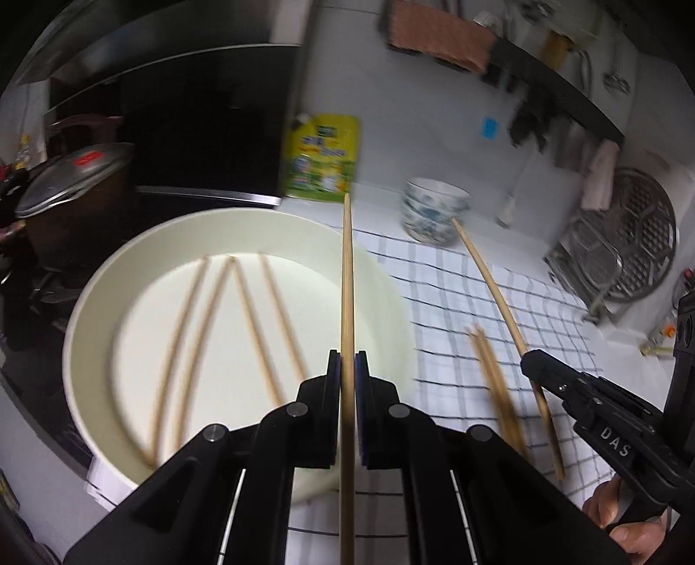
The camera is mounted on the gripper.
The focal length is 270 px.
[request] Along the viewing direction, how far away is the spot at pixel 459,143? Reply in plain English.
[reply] Somewhere near 0.436 metres.
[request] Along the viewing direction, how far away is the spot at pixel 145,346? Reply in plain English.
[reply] Somewhere near 0.192 metres.
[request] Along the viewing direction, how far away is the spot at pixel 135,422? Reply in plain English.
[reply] Somewhere near 0.143 metres.
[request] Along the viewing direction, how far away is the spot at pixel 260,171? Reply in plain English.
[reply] Somewhere near 0.433 metres.
